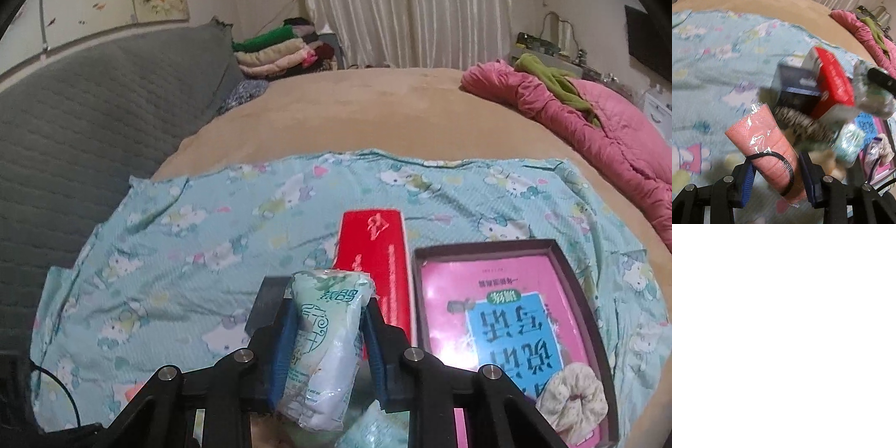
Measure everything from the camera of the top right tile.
How far is the pink roll near [765, 139] from where the picture was taken?
Roughly 0.10 metres.
Which is the far one, the spot at [695, 126] or the spot at [890, 95]?
It would be the spot at [695, 126].
Tell me how far into the scene the spot at [796, 6] sits, measured from the camera.
The spot at [796, 6] sits about 0.74 metres away.
Which of the spot at [843, 163] or the spot at [737, 17] is the shorter distance from the camera?
I'd say the spot at [843, 163].
